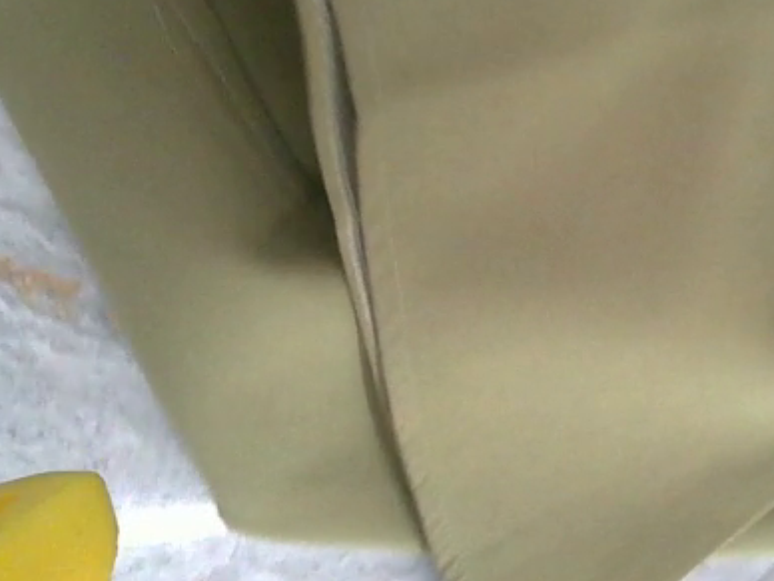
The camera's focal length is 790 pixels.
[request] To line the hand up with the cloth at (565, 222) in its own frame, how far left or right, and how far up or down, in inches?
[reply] 0.7 in right and 0.9 in down
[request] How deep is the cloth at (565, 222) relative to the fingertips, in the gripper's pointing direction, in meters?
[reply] 0.131 m
